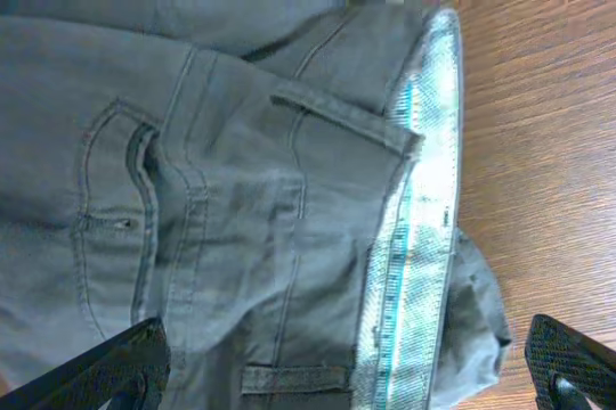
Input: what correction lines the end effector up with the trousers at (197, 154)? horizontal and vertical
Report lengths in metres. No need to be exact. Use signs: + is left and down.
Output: (0.08, -0.01)
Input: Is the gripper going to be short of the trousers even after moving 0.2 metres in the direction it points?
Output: No.
